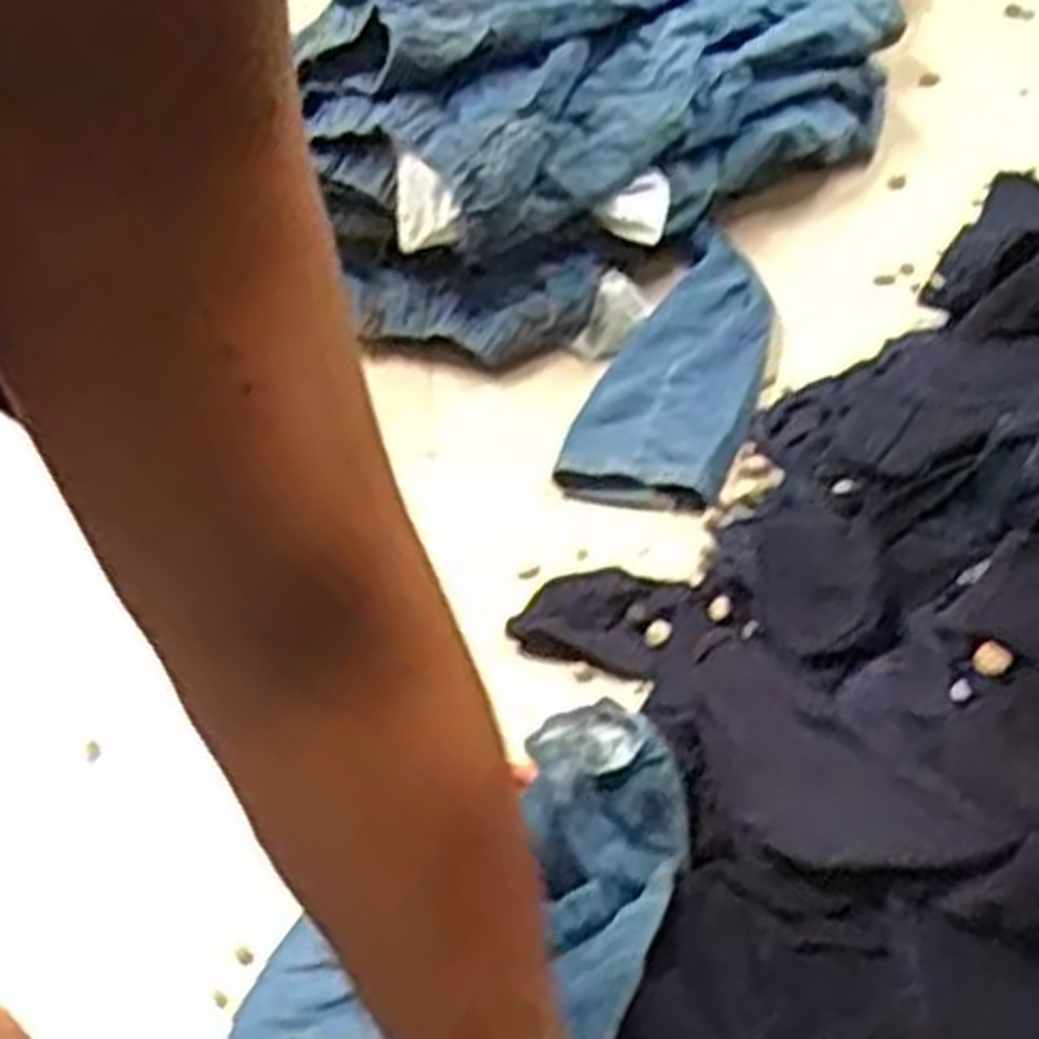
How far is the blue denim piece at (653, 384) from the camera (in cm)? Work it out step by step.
Opposite edges: (730, 241), (579, 498)
True size ≈ 28.4 cm
Apparent size = √((730 - 579)² + (498 - 241)²) = 298 px
Focal length ≈ 1440 px
Depth = focal length · true size / apparent size = 1440 · 28.4 / 298 = 137.2 cm
